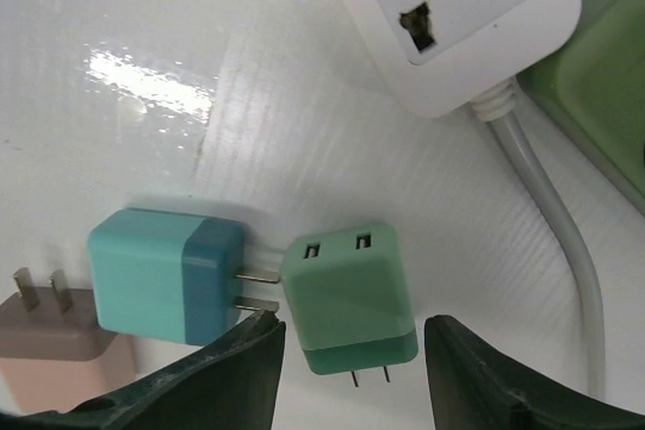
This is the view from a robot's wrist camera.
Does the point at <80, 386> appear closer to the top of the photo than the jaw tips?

no

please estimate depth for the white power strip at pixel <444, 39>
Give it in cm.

11.0

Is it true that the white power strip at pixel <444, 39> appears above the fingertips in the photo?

yes

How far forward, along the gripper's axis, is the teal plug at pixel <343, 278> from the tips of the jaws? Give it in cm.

1.1

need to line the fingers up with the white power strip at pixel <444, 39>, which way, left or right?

right

